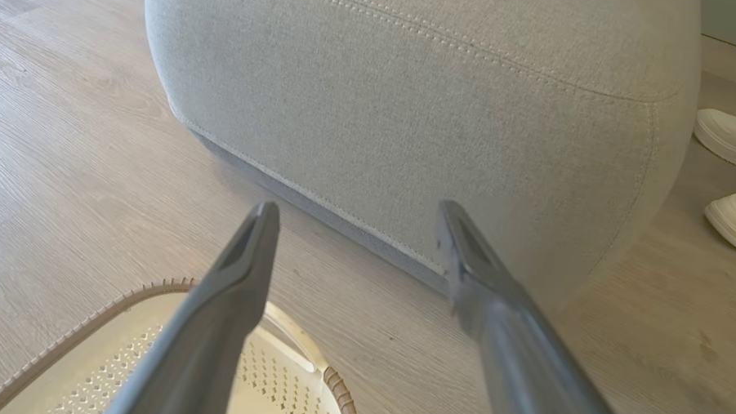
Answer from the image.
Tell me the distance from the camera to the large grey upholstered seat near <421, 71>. 29.1 centimeters.
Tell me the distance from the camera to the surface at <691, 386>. 49.0 centimeters.
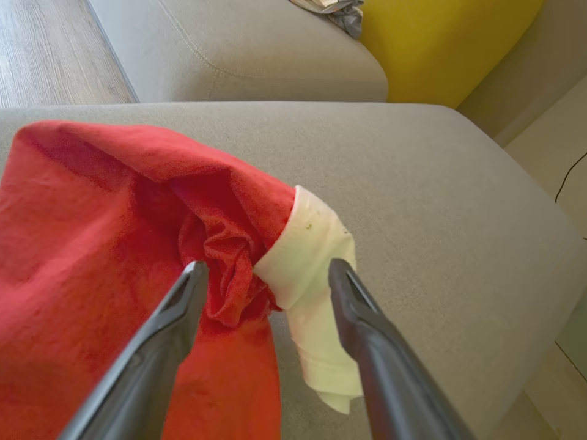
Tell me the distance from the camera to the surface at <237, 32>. 57.2 centimeters.
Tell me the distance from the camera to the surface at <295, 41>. 62.9 centimeters.
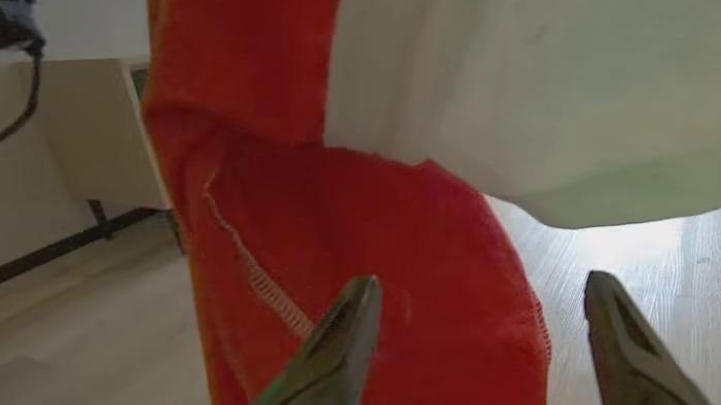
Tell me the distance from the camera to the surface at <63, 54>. 151.9 centimeters.
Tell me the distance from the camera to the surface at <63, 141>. 150.8 centimeters.
